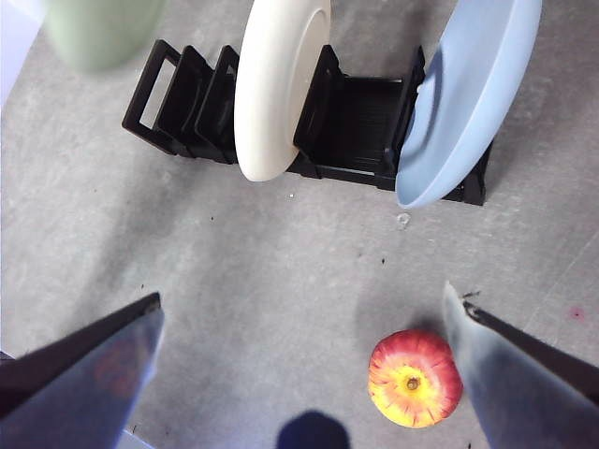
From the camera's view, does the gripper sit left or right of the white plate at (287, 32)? Right
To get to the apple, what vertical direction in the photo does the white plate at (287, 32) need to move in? Down
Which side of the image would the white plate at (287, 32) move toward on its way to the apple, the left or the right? Right
